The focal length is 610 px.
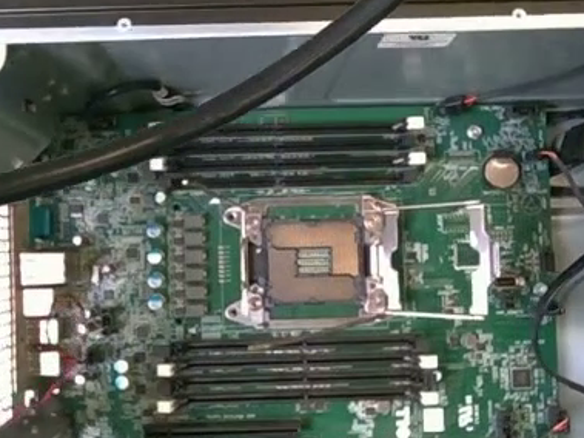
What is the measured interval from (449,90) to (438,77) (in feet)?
0.100

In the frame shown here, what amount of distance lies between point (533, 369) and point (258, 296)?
0.554 feet

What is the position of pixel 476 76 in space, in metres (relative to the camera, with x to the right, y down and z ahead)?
(0.089, -0.069, 0.302)

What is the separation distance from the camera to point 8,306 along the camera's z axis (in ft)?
1.007

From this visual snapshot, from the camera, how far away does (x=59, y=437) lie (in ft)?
1.055

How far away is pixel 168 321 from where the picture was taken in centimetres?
35.2

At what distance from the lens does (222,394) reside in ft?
1.147

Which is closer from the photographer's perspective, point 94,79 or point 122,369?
point 94,79

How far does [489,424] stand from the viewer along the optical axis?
1.189 feet

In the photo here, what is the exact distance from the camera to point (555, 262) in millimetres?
378

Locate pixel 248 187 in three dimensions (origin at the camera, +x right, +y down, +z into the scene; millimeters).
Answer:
(-26, -19, 359)

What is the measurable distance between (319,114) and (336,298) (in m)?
0.109

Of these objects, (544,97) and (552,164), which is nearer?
(544,97)

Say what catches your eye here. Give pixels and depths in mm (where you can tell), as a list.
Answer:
- black cable [219, 104]
- green motherboard [456, 238]: 368 mm

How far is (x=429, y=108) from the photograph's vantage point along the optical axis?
1.214 feet

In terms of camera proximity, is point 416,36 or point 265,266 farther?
point 265,266

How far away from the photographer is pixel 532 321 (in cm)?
36.8

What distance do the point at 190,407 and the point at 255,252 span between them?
3.88 inches
